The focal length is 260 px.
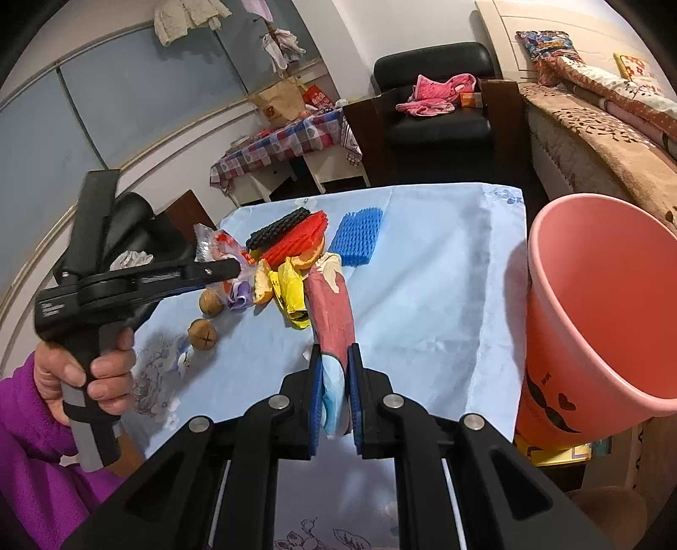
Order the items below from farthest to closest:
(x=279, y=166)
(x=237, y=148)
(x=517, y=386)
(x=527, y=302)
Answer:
1. (x=279, y=166)
2. (x=237, y=148)
3. (x=527, y=302)
4. (x=517, y=386)

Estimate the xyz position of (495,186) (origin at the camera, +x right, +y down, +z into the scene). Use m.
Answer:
(0.192, -0.123, 0.256)

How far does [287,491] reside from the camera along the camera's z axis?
0.13 m

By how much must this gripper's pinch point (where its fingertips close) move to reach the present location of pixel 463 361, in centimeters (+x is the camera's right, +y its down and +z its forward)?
(8.1, 1.1, 2.2)

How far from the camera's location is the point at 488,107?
0.80 metres

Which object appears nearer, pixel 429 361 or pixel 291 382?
pixel 291 382

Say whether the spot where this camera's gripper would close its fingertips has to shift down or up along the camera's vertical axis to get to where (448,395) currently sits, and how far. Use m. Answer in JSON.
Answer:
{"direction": "down", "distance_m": 0.030}

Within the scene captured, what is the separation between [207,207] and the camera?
1890 millimetres

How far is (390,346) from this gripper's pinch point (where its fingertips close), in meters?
0.07

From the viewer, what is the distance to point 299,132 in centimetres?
133.7

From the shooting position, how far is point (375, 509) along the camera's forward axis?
0.11 metres

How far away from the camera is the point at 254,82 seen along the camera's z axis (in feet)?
5.88

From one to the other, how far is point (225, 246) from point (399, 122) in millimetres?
1306

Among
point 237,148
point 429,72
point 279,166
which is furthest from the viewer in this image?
point 279,166

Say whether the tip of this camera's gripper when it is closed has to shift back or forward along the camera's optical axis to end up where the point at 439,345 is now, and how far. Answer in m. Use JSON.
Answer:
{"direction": "forward", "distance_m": 0.043}

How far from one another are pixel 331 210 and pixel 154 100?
2127mm

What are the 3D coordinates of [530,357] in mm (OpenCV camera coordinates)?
(163, 59, 168)

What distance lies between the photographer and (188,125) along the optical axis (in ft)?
5.05

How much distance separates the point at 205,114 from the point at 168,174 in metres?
0.64

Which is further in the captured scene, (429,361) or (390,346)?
(390,346)

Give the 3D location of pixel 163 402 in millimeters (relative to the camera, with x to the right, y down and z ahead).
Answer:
(-200, 133, 231)

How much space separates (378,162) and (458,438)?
56.76 inches

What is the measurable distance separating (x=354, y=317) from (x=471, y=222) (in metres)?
0.16

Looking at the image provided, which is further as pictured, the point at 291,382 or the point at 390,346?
the point at 390,346

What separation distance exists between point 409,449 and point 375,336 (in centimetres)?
14.6

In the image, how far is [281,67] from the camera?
4.519ft

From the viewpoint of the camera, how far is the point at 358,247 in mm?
273
